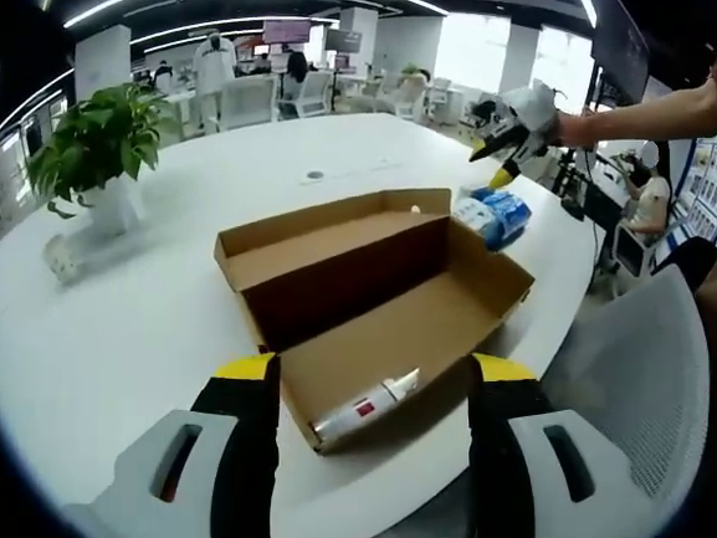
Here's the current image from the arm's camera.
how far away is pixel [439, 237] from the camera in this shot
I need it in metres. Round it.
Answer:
0.36 metres
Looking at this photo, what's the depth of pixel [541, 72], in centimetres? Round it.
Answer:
285 centimetres
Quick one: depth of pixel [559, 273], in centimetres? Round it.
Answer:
41 centimetres
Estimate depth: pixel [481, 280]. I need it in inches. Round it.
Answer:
13 inches
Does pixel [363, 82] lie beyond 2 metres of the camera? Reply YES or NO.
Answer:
YES
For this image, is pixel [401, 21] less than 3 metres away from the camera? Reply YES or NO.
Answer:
NO
